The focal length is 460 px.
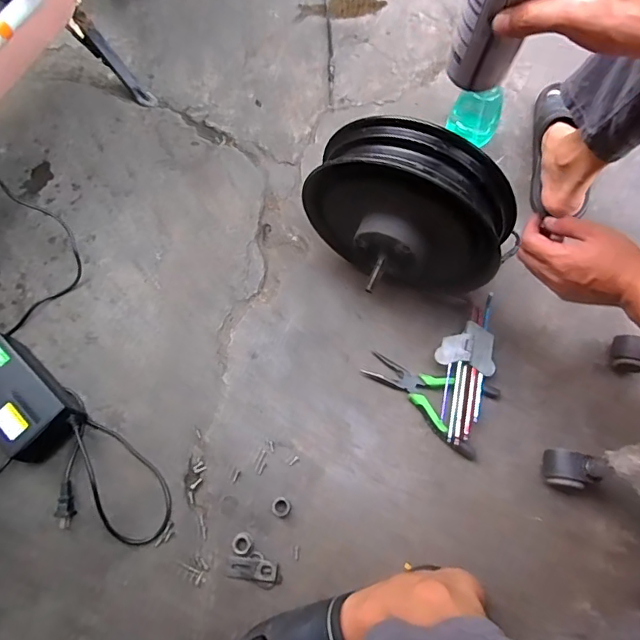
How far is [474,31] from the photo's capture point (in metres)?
0.39

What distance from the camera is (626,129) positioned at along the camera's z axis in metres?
0.56

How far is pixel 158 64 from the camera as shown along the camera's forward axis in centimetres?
85.8

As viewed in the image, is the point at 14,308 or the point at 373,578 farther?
the point at 14,308

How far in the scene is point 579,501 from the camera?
0.61 m

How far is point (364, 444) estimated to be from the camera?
63.8 centimetres

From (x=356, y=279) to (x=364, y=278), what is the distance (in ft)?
0.05

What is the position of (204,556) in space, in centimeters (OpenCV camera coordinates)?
(-14.4, 29.6, 60.3)

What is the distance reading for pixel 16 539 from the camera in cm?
60.0

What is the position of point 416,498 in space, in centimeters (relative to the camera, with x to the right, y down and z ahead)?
(12.7, 23.4, 61.7)

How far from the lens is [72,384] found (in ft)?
2.20

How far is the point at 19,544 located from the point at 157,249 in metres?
0.43

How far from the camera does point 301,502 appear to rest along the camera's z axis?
61.4cm

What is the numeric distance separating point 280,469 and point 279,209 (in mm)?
407

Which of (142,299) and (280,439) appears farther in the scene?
(142,299)

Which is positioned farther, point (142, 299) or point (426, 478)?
point (142, 299)

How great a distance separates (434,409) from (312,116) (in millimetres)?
549

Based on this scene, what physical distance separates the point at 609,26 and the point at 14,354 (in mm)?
727

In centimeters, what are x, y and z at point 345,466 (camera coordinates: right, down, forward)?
(3.5, 19.5, 62.7)

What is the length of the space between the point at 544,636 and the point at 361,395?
352mm

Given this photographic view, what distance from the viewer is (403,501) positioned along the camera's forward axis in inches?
24.24
